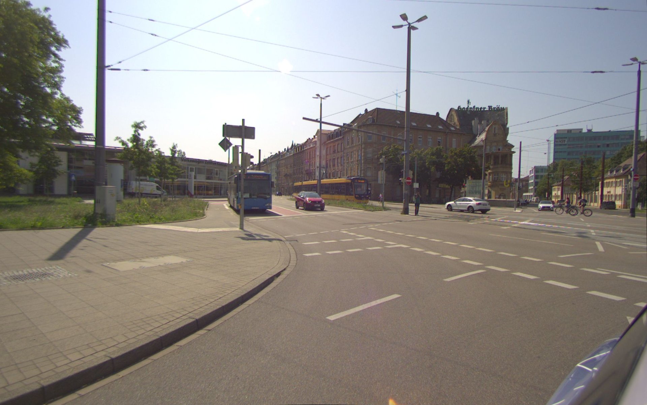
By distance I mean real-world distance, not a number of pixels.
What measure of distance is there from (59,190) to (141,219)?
155ft

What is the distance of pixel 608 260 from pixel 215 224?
523 inches

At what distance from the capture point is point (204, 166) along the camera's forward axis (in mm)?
66851

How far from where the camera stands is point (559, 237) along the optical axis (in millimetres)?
12346

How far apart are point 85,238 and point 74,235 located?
2.40ft

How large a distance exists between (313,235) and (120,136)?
15.7 meters

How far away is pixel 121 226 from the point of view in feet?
40.5

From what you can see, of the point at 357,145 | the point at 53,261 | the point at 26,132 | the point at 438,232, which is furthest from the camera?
the point at 357,145

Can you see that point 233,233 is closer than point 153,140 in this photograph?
Yes

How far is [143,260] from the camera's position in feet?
23.3

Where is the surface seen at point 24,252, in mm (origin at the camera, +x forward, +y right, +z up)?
(7313, -6442, -1135)

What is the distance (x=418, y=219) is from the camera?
19299 mm

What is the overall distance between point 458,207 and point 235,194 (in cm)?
2172

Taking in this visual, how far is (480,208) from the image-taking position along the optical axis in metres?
30.8

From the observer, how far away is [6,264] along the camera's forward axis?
625 centimetres

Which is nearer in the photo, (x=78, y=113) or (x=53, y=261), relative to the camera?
(x=53, y=261)

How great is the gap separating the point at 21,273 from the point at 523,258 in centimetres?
1042

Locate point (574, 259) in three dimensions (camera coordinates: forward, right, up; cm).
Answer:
(801, 611, -139)

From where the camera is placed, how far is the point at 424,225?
15978mm

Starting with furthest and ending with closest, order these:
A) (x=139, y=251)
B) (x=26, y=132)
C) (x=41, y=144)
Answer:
(x=41, y=144) → (x=26, y=132) → (x=139, y=251)

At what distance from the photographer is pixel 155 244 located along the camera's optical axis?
357 inches

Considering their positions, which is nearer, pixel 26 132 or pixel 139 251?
pixel 139 251

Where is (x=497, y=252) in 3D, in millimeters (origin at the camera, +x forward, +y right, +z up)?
(8904, 4747, -1384)
